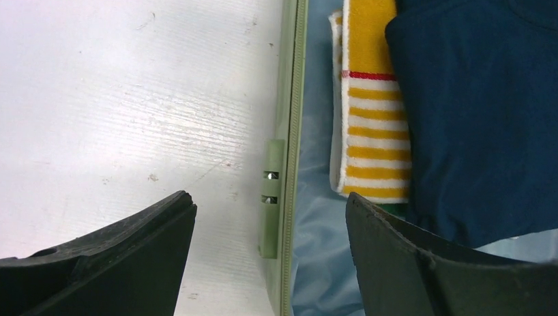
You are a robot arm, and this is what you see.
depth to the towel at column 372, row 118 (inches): 9.3
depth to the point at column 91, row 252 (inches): 2.9
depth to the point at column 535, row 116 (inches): 9.0
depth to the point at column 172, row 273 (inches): 4.7
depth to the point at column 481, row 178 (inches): 8.7
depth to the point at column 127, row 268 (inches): 3.3
